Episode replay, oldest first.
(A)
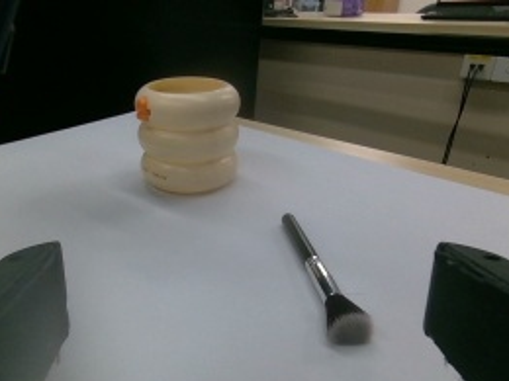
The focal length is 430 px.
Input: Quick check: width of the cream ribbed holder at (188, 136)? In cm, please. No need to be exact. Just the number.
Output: 10
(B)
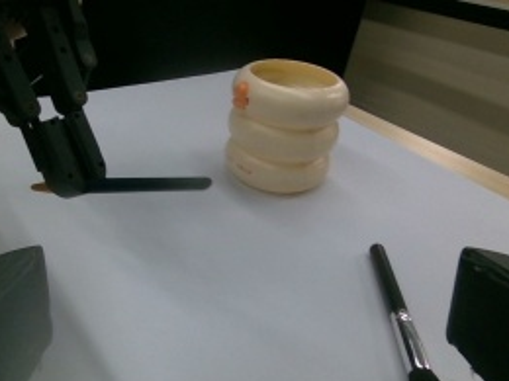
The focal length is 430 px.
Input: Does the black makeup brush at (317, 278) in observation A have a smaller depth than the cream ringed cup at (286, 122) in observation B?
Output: Yes
